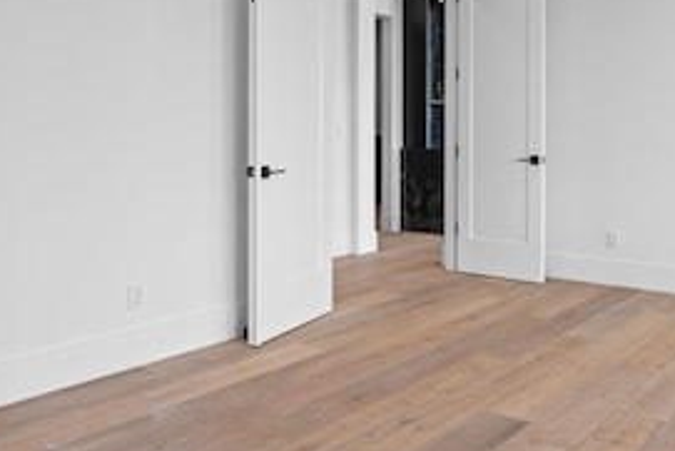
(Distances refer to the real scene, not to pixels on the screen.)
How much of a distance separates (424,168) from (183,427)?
5165mm

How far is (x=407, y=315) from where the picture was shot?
4585 millimetres

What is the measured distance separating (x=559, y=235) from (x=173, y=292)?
111 inches

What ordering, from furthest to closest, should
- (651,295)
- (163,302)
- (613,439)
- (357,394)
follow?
(651,295)
(163,302)
(357,394)
(613,439)

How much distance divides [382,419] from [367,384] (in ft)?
1.30

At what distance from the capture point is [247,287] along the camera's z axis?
165 inches

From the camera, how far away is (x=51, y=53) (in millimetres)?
3387

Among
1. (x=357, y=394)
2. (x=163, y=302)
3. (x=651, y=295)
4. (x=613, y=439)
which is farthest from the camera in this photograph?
(x=651, y=295)

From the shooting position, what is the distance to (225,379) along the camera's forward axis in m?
3.59

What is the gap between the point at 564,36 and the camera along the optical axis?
5.26m

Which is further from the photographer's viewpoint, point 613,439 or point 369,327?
point 369,327

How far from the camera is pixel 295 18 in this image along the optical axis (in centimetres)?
418

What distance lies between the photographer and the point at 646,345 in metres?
3.79

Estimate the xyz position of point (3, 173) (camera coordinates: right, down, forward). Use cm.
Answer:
(-129, -23, 331)

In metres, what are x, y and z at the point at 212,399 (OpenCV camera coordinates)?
(-0.48, 0.69, 3.36)

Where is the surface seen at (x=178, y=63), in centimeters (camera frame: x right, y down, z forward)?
(-75, -80, 385)

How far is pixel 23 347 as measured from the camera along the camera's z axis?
3455 mm

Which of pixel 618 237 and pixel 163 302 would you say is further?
pixel 618 237

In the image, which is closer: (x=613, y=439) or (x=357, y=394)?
(x=613, y=439)

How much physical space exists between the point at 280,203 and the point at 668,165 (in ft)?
8.46

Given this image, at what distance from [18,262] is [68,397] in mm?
586

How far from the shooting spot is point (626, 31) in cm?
491

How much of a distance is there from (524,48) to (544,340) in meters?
2.30
